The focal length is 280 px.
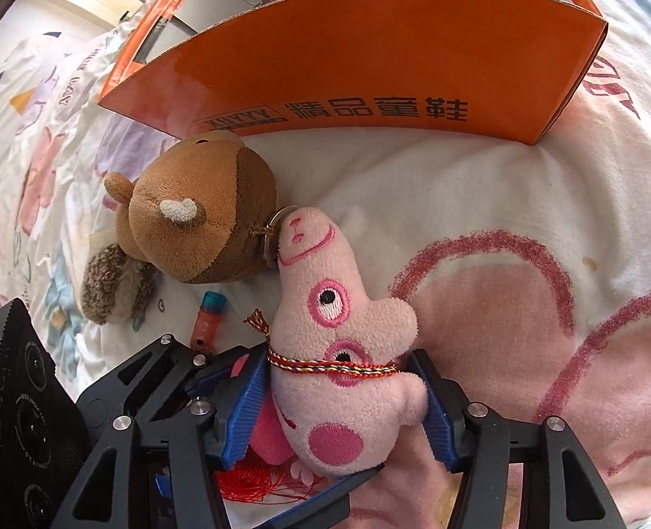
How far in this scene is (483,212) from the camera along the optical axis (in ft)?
0.325

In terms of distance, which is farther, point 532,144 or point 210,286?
point 210,286

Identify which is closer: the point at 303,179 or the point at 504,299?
the point at 504,299

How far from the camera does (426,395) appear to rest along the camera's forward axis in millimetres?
84

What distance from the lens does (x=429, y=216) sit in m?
0.108

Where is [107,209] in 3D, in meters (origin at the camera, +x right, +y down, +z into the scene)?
(-0.211, -0.056, 0.211)

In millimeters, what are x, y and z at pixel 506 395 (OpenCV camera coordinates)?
(69, 49, 83)

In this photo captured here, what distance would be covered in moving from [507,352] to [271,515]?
0.503 feet

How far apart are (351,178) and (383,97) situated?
0.040 meters

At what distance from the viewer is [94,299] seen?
0.140 meters

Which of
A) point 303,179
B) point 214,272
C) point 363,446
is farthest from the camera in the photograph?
point 303,179

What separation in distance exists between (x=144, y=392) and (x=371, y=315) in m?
0.111

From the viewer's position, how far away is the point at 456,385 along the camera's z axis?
0.083 meters

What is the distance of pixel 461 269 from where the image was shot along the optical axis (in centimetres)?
10.0

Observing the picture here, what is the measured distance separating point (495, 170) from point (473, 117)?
0.024 metres

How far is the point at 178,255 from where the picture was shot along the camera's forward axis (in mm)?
96

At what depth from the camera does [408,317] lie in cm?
9.0

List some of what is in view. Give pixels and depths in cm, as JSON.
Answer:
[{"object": "hedgehog-like plush", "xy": [115, 290], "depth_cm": 14.6}, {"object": "brown plush animal", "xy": [202, 226], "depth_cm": 9.0}, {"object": "pink pig plush", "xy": [335, 336], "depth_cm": 9.0}, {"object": "orange shoe box", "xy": [358, 62], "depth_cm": 7.9}]
